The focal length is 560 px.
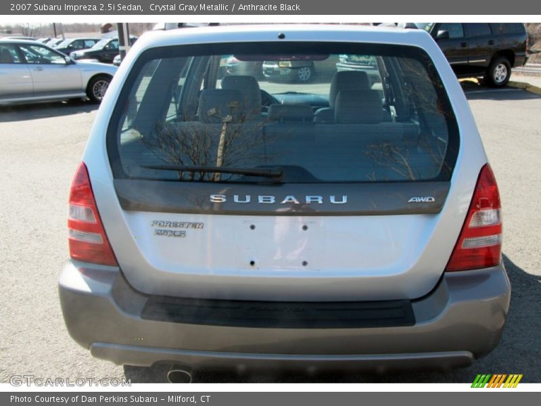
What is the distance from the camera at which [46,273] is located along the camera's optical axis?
4480 millimetres

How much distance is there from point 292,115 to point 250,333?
1046mm

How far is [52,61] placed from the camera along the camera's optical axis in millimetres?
14383

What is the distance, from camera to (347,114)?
9.13ft

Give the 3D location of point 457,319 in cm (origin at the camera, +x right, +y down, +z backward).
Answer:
(80, 50, -241)

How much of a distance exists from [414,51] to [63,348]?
8.60 feet

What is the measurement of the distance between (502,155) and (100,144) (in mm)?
7189

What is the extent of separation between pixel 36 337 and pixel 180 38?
2126 mm

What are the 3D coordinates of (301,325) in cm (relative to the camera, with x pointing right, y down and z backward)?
(13, 52, -239)

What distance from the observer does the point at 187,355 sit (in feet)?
7.93

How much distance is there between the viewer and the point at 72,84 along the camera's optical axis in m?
14.4

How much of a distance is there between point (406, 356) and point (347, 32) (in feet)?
4.88

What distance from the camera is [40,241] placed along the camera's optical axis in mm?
5148

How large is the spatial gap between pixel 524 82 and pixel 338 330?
18539 mm

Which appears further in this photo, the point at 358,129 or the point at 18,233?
the point at 18,233

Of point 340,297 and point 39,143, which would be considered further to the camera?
point 39,143

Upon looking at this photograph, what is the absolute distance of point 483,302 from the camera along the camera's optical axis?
2.44 m

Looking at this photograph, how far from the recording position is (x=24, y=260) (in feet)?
15.5

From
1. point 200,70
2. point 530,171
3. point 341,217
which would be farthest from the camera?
point 530,171

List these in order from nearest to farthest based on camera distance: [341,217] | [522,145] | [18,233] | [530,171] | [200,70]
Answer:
[341,217]
[200,70]
[18,233]
[530,171]
[522,145]

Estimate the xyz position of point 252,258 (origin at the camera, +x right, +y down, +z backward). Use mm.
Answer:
(-78, 241, -2469)

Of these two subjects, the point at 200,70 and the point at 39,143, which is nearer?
the point at 200,70

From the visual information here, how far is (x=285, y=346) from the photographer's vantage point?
2387 mm
